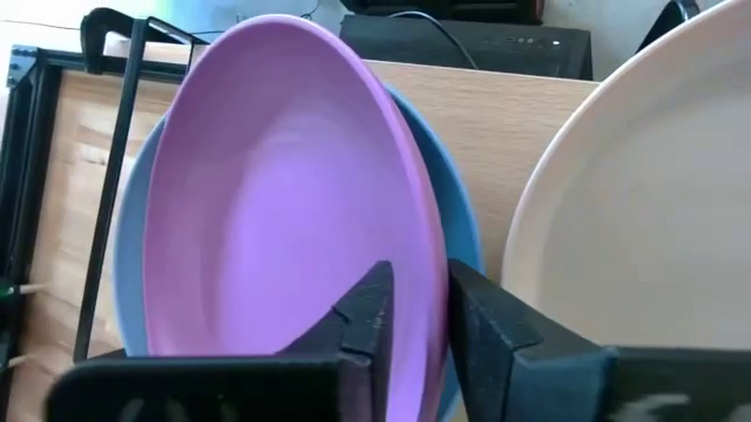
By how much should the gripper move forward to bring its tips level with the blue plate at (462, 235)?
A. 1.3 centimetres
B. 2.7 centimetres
B.
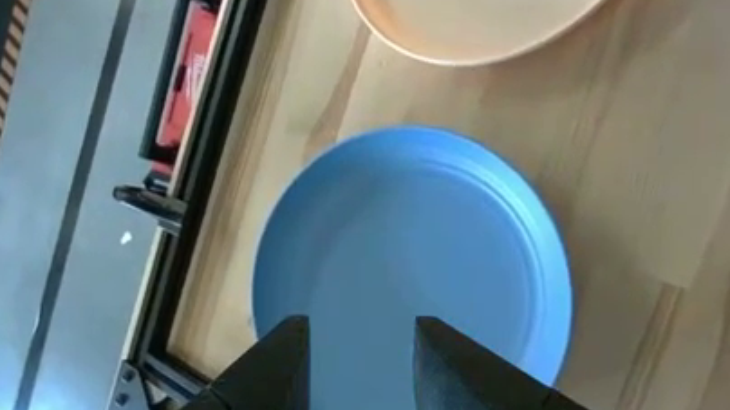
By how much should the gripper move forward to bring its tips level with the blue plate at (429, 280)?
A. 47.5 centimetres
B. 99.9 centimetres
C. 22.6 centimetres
C.
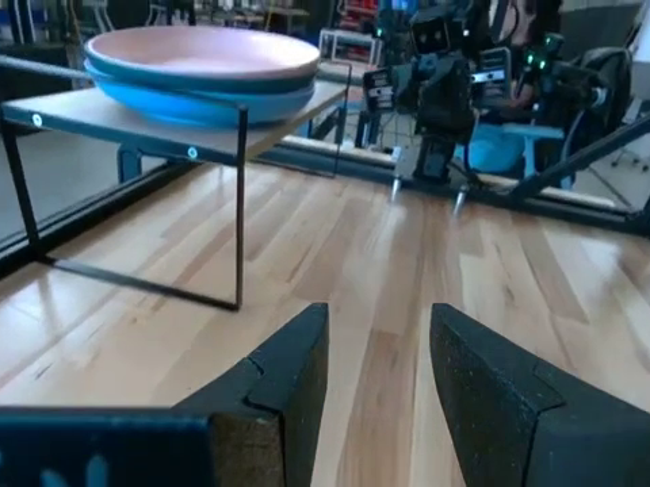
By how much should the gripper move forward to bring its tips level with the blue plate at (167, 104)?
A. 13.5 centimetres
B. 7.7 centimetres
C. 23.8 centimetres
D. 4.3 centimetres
C.
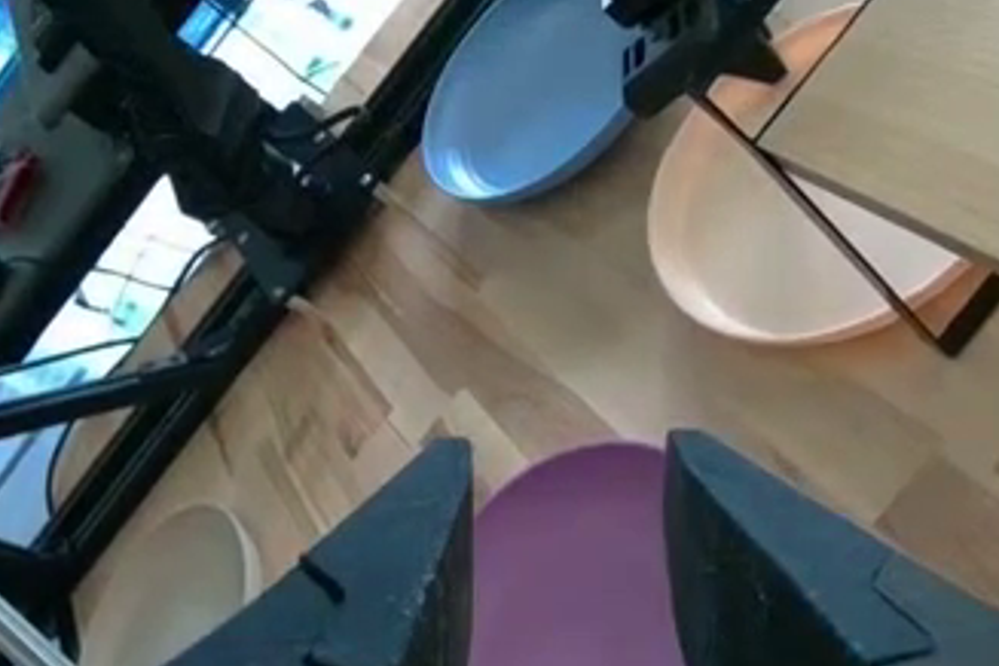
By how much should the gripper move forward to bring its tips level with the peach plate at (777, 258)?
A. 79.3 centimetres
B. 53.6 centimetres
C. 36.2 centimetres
C.
